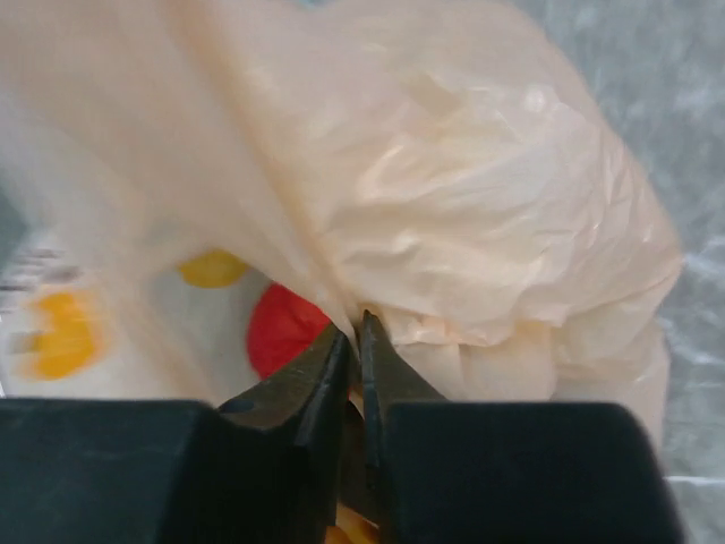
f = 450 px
distance the red fake fruit seen at (283, 329) to pixel (259, 177)	0.067 metres.
farther item, pixel (357, 274) vs the red fake fruit seen at (283, 329)	The red fake fruit seen at (283, 329).
pixel (324, 203) range from camera	0.153 metres.
closest between pixel (491, 45) and pixel (543, 244)	Pixel (543, 244).
pixel (259, 177) distance from viewpoint	0.164 metres.
